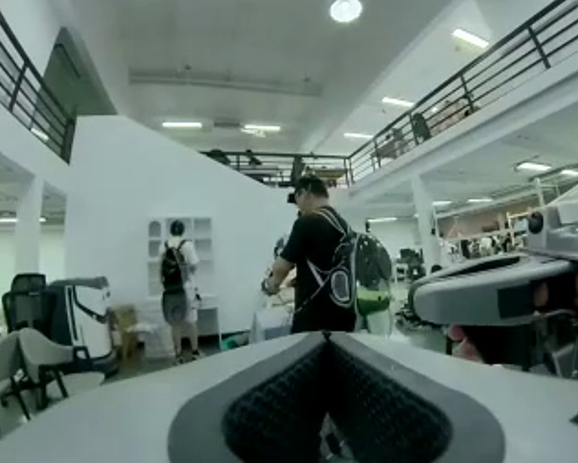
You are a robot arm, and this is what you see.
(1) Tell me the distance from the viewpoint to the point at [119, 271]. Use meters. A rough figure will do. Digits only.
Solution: 4.2
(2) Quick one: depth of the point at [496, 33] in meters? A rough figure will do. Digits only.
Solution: 3.2
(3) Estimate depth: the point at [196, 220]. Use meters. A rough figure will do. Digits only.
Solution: 4.6
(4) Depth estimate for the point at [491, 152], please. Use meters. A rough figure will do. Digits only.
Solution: 3.8
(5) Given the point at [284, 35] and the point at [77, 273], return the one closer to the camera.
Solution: point at [77, 273]
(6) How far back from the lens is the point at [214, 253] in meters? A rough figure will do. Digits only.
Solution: 4.7
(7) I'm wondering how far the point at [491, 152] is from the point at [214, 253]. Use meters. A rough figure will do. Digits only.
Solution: 5.0
